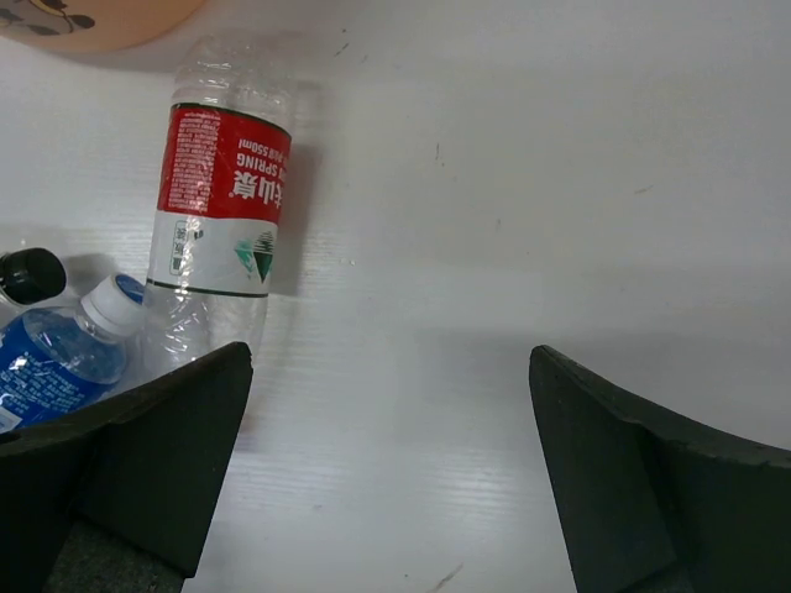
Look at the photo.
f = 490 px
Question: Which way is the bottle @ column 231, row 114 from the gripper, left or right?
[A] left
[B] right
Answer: A

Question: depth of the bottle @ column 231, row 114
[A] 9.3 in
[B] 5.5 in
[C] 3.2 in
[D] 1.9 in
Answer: A

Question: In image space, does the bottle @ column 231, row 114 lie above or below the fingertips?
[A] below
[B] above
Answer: B

